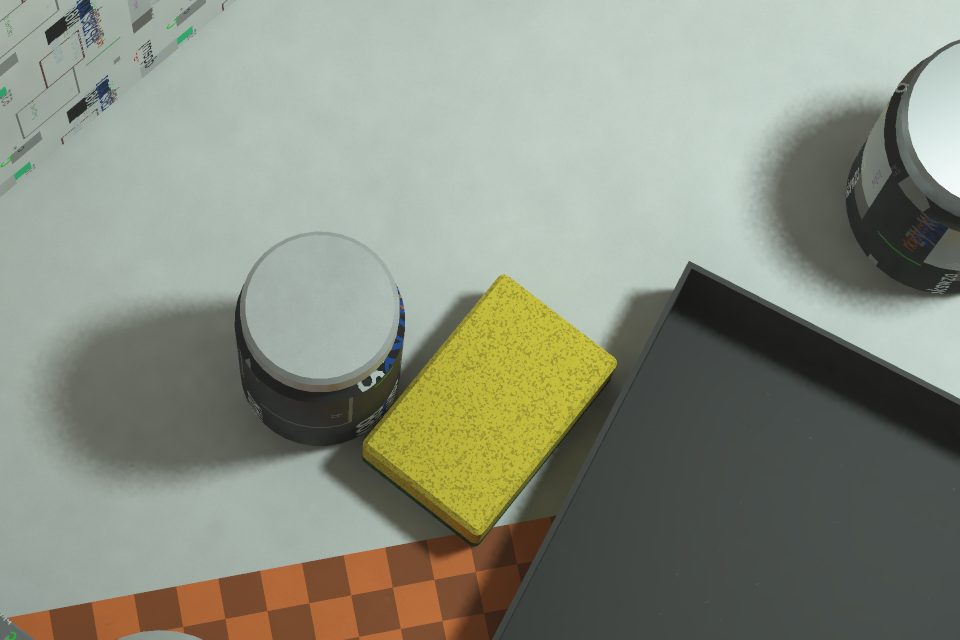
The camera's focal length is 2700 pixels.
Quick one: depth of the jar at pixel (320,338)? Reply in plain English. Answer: About 0.999 meters.
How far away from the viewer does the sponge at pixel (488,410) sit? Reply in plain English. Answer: Close to 1.069 meters.
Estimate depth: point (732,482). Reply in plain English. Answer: About 1.091 meters from the camera.
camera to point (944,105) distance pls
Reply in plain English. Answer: 1.029 meters, roughly.
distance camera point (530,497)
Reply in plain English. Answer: The depth is 1.088 meters.
